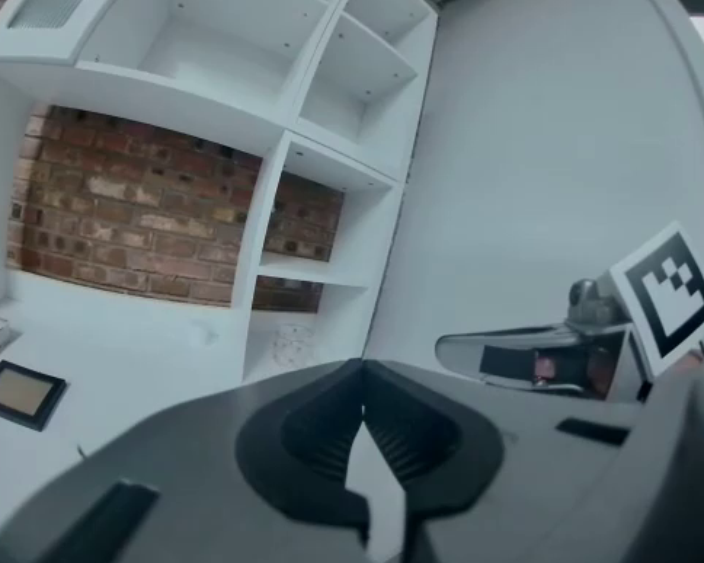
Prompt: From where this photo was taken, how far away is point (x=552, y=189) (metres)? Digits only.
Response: 0.466

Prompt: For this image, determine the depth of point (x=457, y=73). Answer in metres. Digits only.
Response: 0.677

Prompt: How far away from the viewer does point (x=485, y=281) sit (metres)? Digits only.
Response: 0.640

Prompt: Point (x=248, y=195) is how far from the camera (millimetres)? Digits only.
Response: 591

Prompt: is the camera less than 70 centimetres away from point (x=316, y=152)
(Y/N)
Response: Y

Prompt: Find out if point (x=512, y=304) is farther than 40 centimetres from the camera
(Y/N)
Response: Y

